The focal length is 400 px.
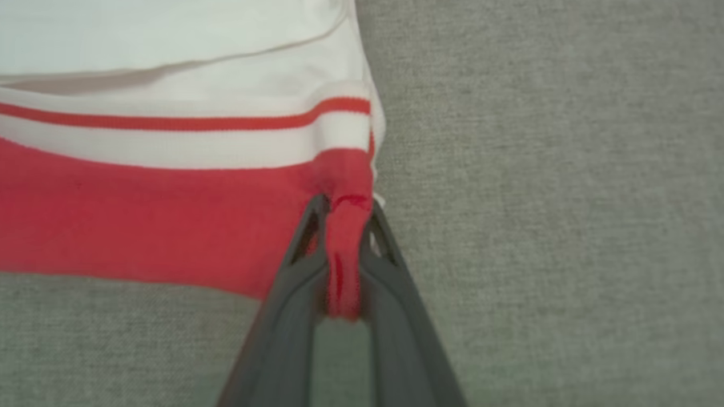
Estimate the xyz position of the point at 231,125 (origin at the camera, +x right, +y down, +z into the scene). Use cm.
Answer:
(-3.9, -2.4, 11.5)

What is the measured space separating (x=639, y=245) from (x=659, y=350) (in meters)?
0.029

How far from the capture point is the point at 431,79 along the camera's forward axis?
12.3 cm

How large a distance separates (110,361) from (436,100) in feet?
0.399

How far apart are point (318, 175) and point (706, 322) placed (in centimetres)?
11.7

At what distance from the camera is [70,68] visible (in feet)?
0.372

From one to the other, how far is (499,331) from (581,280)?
28 millimetres

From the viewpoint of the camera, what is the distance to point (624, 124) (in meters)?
0.121

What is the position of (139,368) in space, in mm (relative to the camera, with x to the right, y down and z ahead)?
(-62, 46, 106)

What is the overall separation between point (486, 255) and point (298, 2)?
3.78 inches

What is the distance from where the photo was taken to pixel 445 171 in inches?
4.61

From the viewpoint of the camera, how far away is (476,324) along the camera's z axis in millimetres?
110

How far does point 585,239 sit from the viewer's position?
11.4cm

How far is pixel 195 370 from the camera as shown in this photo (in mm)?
107

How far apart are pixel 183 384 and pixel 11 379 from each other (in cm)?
5.1

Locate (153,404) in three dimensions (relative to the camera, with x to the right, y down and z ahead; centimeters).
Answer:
(-5.7, 5.5, 10.5)

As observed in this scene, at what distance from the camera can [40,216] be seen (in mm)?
111

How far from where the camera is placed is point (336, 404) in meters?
0.106
